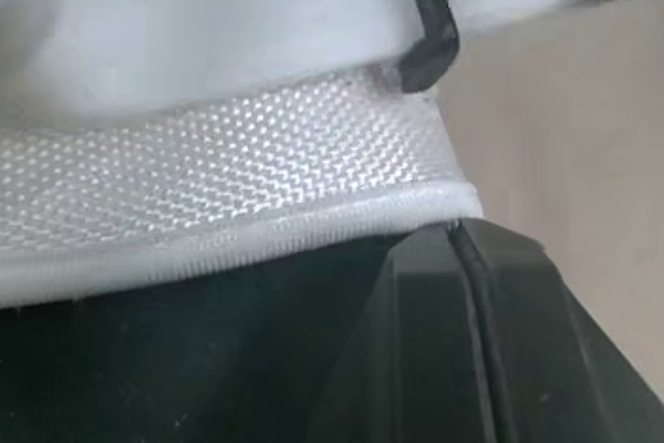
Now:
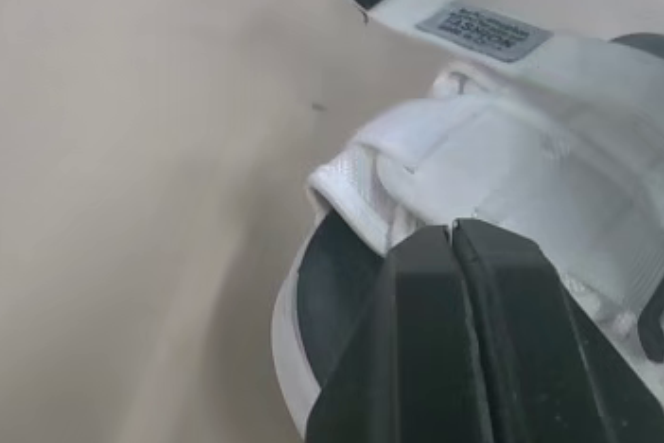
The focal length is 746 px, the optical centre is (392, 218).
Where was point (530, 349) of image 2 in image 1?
on the gripper
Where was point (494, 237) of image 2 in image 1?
on the gripper
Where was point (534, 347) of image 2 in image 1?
on the gripper
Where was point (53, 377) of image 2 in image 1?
out of view
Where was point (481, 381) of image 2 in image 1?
on the gripper
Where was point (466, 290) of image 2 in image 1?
on the gripper
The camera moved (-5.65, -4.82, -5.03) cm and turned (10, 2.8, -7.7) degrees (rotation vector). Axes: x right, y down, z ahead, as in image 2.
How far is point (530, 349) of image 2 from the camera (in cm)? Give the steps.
Match in image 1: it moves with the camera, so can't triangulate
Depth ≈ 6.4 cm
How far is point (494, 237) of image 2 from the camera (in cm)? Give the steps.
Match in image 1: it moves with the camera, so can't triangulate
Depth ≈ 8.5 cm
